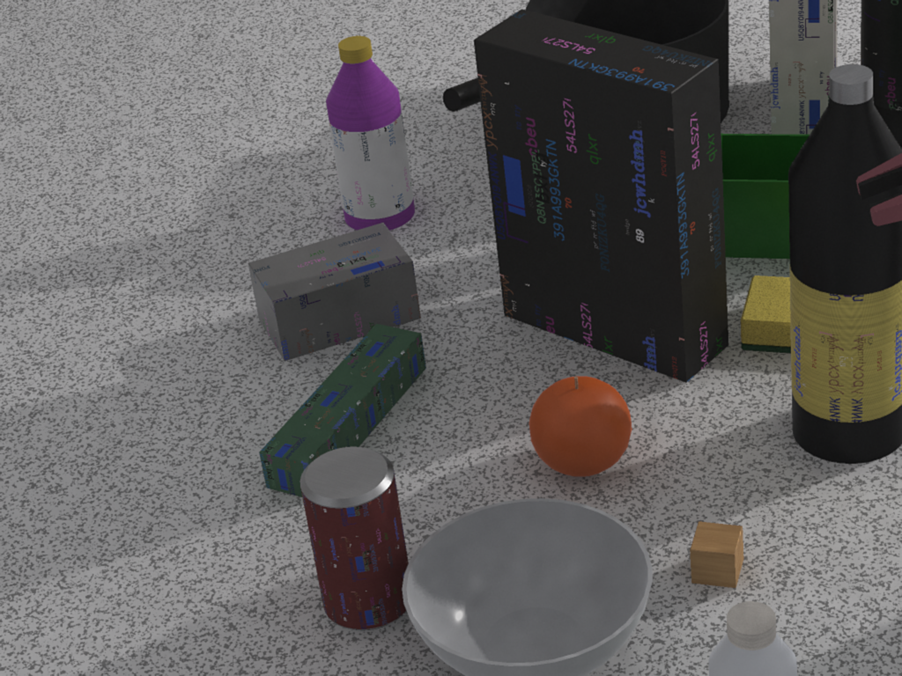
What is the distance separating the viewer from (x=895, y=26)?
1857 millimetres

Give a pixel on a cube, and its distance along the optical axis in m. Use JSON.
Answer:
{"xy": [716, 554], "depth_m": 1.428}

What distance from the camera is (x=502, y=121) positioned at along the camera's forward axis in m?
1.636

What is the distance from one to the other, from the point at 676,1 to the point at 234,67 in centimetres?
49.7

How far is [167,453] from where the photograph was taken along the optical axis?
1.648 metres

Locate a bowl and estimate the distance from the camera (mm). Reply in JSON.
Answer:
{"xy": [528, 589], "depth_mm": 1451}

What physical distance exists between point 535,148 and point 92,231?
1.753 feet

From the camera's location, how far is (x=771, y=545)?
1.475 meters

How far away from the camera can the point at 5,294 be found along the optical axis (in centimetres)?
188.0

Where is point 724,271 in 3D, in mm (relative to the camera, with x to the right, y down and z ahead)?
(223, -54, 1643)

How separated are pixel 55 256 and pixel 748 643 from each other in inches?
36.79

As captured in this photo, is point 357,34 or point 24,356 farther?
point 357,34

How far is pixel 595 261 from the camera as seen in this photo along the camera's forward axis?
1648mm

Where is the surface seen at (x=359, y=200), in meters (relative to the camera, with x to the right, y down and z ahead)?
(-0.085, -0.129, 1.883)

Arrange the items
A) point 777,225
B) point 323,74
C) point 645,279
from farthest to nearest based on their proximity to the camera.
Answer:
point 323,74, point 777,225, point 645,279

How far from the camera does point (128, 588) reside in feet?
4.965

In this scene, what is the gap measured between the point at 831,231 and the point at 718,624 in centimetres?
28.9

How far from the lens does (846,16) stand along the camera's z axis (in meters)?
2.165

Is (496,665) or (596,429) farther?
(596,429)
